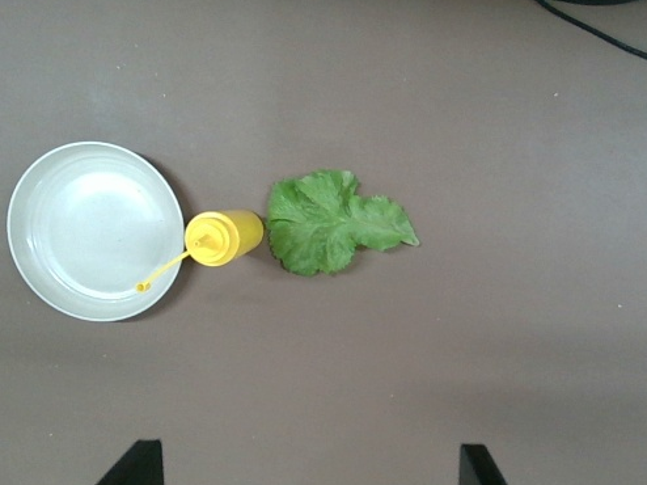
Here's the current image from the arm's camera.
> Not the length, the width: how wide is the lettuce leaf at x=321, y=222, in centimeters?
~14.2 centimeters
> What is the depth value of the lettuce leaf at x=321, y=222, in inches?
~22.3 inches
